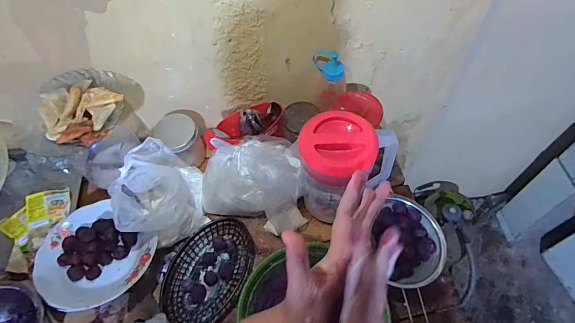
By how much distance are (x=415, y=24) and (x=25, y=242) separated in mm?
919

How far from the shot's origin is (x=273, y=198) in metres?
0.690

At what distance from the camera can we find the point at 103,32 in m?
0.664

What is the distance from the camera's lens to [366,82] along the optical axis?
2.876ft

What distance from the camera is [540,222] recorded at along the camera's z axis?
4.566ft

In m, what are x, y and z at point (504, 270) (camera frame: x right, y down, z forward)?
(0.883, 0.442, 1.497)

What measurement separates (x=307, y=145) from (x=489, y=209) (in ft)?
4.406

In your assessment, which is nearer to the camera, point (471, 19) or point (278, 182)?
point (278, 182)

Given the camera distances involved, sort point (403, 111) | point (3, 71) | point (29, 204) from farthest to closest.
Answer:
point (403, 111) > point (29, 204) > point (3, 71)

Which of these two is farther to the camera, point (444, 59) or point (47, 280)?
point (444, 59)

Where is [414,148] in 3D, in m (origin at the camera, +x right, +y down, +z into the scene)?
(0.404, -0.042, 1.170)

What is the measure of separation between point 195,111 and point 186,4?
0.283 m

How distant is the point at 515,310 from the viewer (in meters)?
1.415

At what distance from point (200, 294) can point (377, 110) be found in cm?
49.3

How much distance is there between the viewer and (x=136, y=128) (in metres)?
0.874

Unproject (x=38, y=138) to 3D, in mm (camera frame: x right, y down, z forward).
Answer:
(-427, -40, 643)

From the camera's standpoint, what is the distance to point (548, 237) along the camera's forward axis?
1.435m

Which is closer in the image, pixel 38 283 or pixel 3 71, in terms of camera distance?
pixel 38 283

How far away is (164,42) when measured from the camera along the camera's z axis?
2.238ft

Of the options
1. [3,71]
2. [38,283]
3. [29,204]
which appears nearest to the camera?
[38,283]

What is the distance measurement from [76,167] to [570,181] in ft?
4.737

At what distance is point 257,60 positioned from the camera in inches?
30.43

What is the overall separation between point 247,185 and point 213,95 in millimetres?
248
